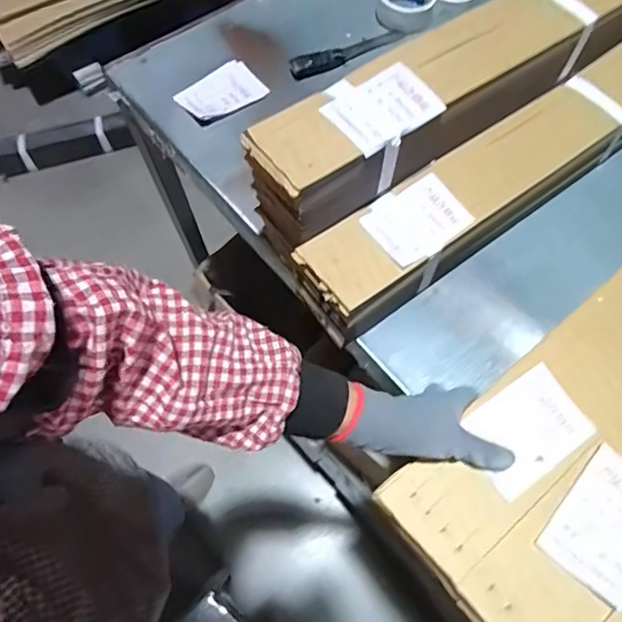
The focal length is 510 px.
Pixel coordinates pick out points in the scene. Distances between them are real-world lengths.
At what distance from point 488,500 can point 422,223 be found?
0.286 m

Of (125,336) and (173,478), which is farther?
(173,478)

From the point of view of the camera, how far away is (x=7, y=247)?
23.6 cm

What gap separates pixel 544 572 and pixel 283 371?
0.888 ft

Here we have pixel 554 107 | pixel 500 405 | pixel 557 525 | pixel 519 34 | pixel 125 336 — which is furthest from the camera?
pixel 554 107

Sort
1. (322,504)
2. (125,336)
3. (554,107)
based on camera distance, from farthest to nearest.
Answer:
(322,504)
(554,107)
(125,336)

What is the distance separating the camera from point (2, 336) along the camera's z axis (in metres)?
0.220

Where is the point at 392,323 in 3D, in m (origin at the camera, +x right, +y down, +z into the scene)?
(0.095, 0.014, 0.595)

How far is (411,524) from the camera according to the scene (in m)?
0.432

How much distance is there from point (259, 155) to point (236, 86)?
33.3cm

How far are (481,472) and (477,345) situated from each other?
0.181 m

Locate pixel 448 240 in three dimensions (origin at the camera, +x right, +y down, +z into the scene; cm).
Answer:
(14.9, -7.6, 54.5)

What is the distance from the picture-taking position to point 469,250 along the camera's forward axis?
62.7cm

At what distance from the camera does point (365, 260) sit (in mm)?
530

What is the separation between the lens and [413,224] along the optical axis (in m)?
0.551

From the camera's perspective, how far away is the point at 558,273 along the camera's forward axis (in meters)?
0.624

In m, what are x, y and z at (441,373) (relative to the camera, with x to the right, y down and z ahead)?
(0.149, 0.071, 0.572)

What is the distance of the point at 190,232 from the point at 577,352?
0.787 m

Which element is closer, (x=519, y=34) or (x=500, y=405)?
(x=500, y=405)

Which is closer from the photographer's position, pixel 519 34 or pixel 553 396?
pixel 553 396

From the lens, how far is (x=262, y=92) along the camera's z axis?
2.495 feet

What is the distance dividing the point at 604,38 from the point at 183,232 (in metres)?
0.784

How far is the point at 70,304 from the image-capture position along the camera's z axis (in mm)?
265
